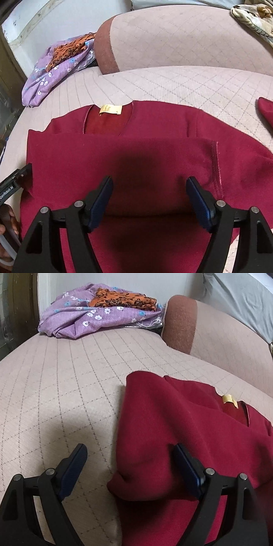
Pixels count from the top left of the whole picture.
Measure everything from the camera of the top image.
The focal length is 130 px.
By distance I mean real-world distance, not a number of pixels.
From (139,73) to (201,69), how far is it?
0.546 ft

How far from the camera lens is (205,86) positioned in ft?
0.731

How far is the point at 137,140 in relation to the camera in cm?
16.9

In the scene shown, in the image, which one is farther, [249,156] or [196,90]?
[196,90]

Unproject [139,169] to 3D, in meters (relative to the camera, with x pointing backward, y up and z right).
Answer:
(-0.144, -0.037, 0.003)

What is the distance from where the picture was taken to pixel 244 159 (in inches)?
4.48

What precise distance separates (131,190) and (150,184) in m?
0.022

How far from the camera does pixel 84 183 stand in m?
0.148

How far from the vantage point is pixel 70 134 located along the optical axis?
19.2 centimetres

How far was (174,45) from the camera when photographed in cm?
29.3

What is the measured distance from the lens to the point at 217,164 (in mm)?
114

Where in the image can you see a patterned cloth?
(261, 27)

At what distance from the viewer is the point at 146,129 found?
0.186 meters

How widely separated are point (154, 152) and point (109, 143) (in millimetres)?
62

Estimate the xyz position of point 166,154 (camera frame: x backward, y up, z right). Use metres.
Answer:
(-0.145, -0.021, 0.035)

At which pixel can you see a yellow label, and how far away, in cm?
(110, 109), 22.9 cm

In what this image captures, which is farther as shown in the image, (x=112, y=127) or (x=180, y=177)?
(x=112, y=127)

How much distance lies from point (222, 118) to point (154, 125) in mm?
110

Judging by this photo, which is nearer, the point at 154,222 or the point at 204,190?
the point at 204,190
